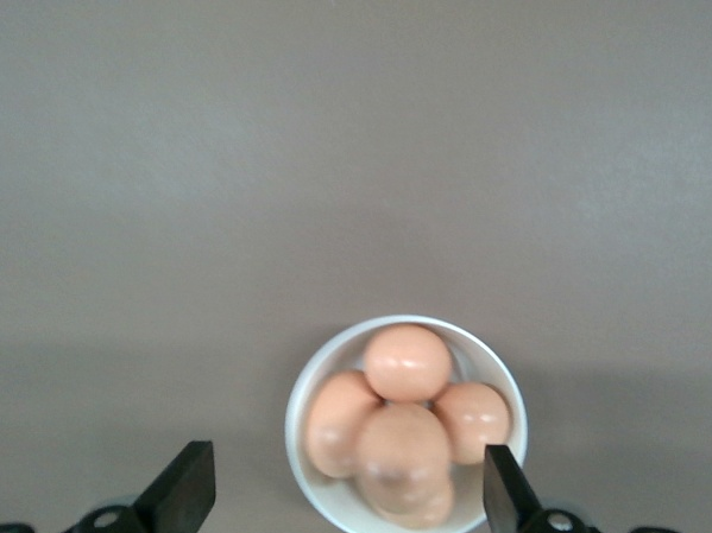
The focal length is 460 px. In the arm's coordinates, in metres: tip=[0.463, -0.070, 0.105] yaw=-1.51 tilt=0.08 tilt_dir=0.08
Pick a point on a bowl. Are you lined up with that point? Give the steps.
Bowl: pixel (336, 499)
Going straight down, the gripper lands at: (360, 401)
Gap right in the image ≈ -0.013 m
Gap up in the image ≈ -0.053 m
Image right, in the arm's axes = (cos(yaw), sin(yaw)) = (cos(-1.51), sin(-1.51)) = (0.061, -0.998)
Image up, in the arm's axes = (-sin(yaw), cos(yaw)) = (0.998, 0.061)
Move = gap right * image right + gap up * image up = -0.013 * (0.061, -0.998) + (-0.053) * (0.998, 0.061) = (-0.054, 0.010) m
New position = tip + move = (0.463, -0.070) + (-0.054, 0.010) = (0.409, -0.060) m
Length of the move = sqrt((-0.054)^2 + 0.010^2) = 0.055 m
Lined up (within 0.02 m)? 0.055 >= 0.02, so no
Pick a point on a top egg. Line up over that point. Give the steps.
Top egg: pixel (408, 361)
Going straight down, the gripper lands at: (360, 401)
Gap right in the image ≈ 0.024 m
Gap up in the image ≈ 0.021 m
Image right, in the arm's axes = (cos(yaw), sin(yaw)) = (cos(-1.51), sin(-1.51)) = (0.061, -0.998)
Image up, in the arm's axes = (-sin(yaw), cos(yaw)) = (0.998, 0.061)
Move = gap right * image right + gap up * image up = 0.024 * (0.061, -0.998) + 0.021 * (0.998, 0.061) = (0.022, -0.023) m
New position = tip + move = (0.463, -0.070) + (0.022, -0.023) = (0.485, -0.093) m
Length of the move = sqrt(0.022^2 + (-0.023)^2) = 0.032 m
Already lined up (within 0.02 m)? 0.032 >= 0.02, so no
